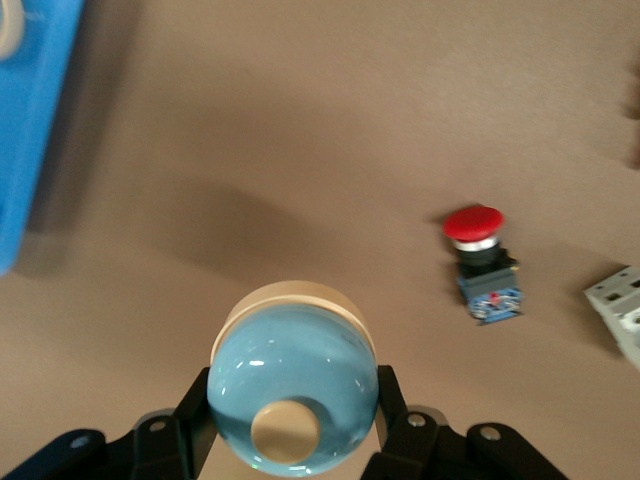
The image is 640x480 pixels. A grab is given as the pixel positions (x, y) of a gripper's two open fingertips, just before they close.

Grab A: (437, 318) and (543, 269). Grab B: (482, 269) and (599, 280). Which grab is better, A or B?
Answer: A

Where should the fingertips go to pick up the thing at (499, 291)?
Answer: [[438, 272], [523, 248]]

